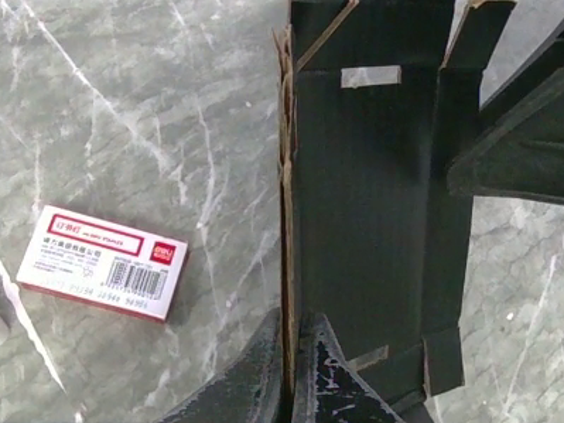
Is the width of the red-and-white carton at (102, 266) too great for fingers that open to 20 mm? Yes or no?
yes
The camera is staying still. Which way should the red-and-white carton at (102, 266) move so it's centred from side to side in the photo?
right
